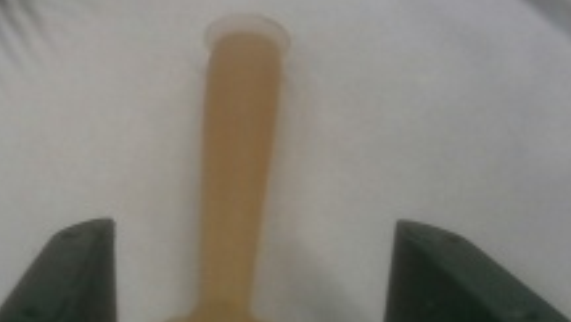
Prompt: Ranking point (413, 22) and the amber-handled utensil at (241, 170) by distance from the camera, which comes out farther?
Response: point (413, 22)

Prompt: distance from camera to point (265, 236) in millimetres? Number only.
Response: 137

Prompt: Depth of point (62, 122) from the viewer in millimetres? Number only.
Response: 148

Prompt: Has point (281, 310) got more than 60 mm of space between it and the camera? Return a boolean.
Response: True

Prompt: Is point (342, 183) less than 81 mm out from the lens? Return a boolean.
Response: False

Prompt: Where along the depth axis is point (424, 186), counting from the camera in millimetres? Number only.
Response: 143

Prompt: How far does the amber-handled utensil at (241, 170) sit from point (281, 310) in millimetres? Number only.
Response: 33

